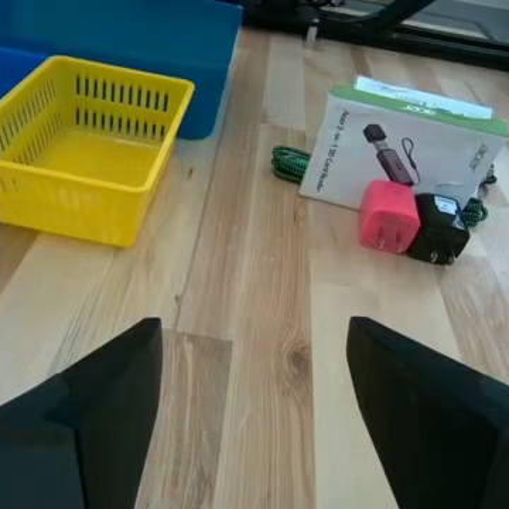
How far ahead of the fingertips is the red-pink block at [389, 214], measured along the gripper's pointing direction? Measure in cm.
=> 19.3 centimetres.
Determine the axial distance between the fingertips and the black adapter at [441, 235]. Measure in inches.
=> 7.4 inches.
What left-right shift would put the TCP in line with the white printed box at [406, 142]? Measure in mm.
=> Right by 116 millimetres.
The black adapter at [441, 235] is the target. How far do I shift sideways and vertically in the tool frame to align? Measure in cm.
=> Right by 13.5 centimetres / down by 3.1 centimetres.
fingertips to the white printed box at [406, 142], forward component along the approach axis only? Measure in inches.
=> 8.6 inches.
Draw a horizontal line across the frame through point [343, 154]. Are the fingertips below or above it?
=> Below.
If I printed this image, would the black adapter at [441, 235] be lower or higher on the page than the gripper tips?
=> Higher.
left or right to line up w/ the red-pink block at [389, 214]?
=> Right.
